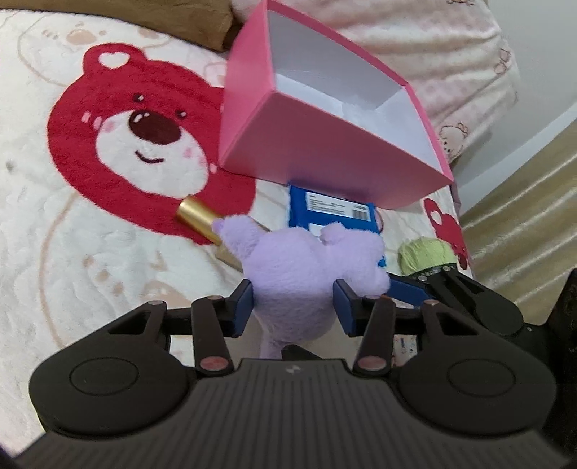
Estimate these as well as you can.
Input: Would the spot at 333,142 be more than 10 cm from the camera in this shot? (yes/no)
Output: Yes
